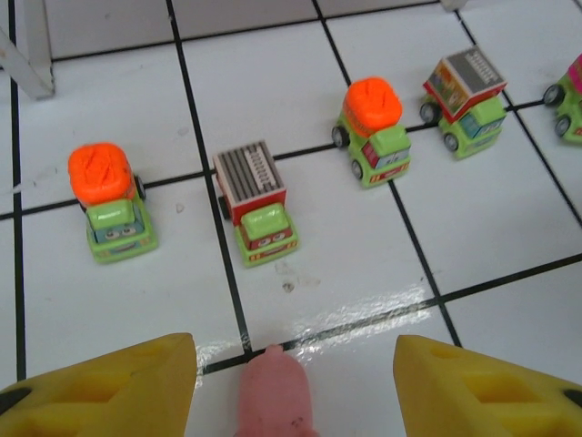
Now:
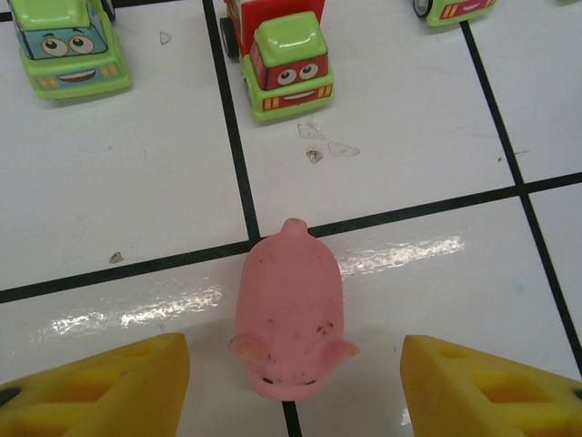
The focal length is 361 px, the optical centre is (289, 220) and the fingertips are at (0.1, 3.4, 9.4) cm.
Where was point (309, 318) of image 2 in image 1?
[286, 415]
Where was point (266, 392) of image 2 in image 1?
out of view
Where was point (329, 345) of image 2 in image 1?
[300, 434]
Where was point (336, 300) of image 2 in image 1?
[304, 401]
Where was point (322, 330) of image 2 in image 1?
[295, 423]
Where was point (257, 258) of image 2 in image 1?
[250, 374]
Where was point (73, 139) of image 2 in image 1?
[118, 287]
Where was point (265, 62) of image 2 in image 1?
[249, 237]
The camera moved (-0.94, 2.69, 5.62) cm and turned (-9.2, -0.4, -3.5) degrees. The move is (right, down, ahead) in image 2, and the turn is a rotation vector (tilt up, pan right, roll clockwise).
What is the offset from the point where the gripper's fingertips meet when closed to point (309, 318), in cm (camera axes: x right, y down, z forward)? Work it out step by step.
Match in image 1: (286, 415)
Lens distortion: small
Corrected for the turn = (286, 415) rotated by (9.2, 0.4, 3.5) degrees = (279, 345)
Shift in x = 279 − 309 = -30 px
Pixels from centre = 279 − 289 = -10 px
Depth = (focal length × move right − pixels from centre × move ahead) ÷ shift = (361 × (-0.94) − (-10) × 5.62) ÷ (-30) = (-339.34 − (-56.2)) ÷ (-30) = -283.14 ÷ (-30) = 9.4 cm
Right of the camera = (x − centre x) × depth ÷ focal length = (309 − 289) × 9.4 ÷ 361 = 0.5 cm
Down from the camera = (y − centre y) × depth ÷ focal length = (318 − 220) × 9.4 ÷ 361 = 2.6 cm
From the fingertips = (right, down, depth) − fingertips = (0.5, 2.6, 9.4) − (0.1, 3.4, 9.4) = (0.4, -0.8, 0.0) cm
Between the fingers? yes
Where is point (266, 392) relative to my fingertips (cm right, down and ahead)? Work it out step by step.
Match in image 1: out of view, so can't triangulate
Depth ≈ 9.7 cm
Right of the camera = (x − centre x) × depth ÷ focal length = (266 − 289) × 9.7 ÷ 361 = -0.6 cm
Down from the camera = (y − centre y) × depth ÷ focal length = (392 − 220) × 9.7 ÷ 361 = 4.6 cm
From the fingertips = (right, down, depth) − fingertips = (-0.6, 4.6, 9.7) − (0.1, 3.4, 9.4) = (-0.7, 1.2, 0.3) cm
Between the fingers? maybe
